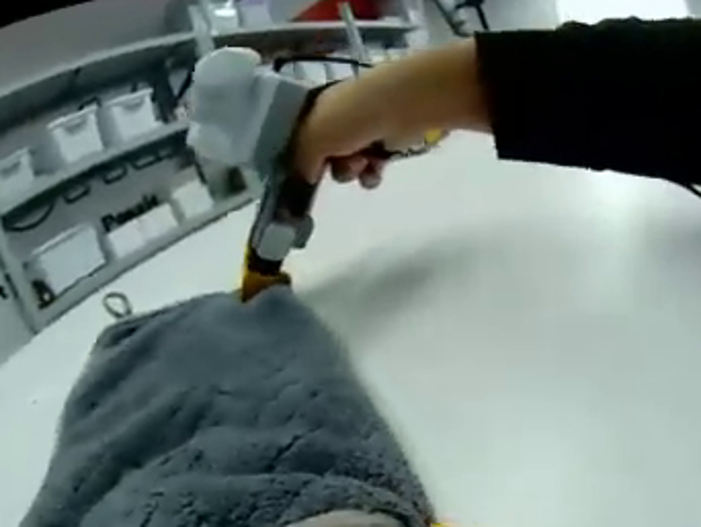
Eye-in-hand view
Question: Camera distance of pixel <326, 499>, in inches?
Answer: Looks like 4.1 inches.

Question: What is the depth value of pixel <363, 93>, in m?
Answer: 0.252 metres or so.

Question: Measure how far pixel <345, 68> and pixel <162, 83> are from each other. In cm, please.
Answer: Looks like 150.0 centimetres.

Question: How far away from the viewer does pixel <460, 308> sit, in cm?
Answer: 24.5 centimetres.

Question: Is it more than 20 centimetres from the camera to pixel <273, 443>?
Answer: nope

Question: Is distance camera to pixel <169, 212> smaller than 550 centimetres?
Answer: yep

